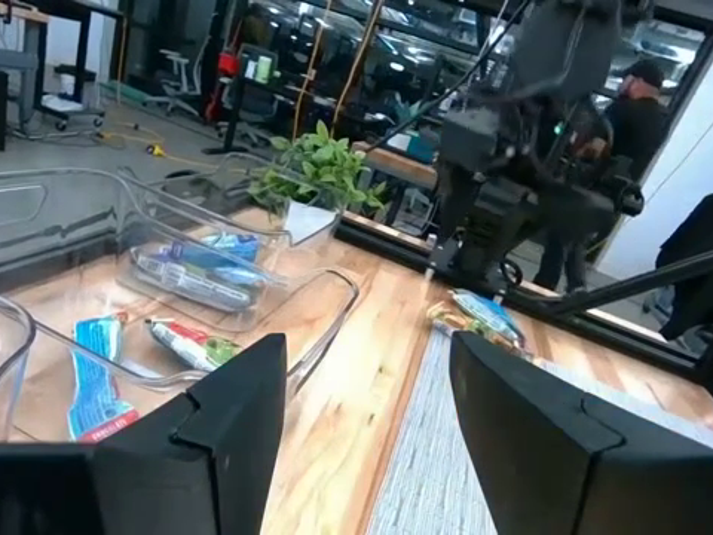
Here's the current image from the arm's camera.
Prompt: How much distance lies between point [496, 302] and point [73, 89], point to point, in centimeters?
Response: approx. 489.1 centimeters

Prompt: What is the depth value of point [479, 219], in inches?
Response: approx. 27.9 inches

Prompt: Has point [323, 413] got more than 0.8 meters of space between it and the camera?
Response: nope

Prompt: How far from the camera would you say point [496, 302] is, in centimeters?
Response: approx. 71.5 centimeters

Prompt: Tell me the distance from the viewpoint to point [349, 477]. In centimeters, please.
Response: approx. 31.9 centimeters

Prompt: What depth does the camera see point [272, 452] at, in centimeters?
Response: approx. 9.0 centimeters

